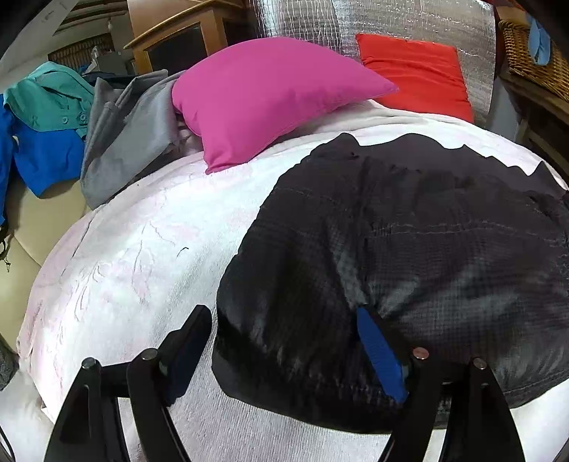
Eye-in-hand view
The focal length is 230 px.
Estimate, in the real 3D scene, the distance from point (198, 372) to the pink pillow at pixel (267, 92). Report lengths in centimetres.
I get 37.9 centimetres.
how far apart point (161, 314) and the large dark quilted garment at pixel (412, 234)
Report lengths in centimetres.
It comes to 21.3 centimetres.
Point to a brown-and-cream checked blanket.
I don't see a brown-and-cream checked blanket.
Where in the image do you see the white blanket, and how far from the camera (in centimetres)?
(152, 252), 23.7 centimetres
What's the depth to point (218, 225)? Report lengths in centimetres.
Looks like 24.6 centimetres.
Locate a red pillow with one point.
(416, 74)
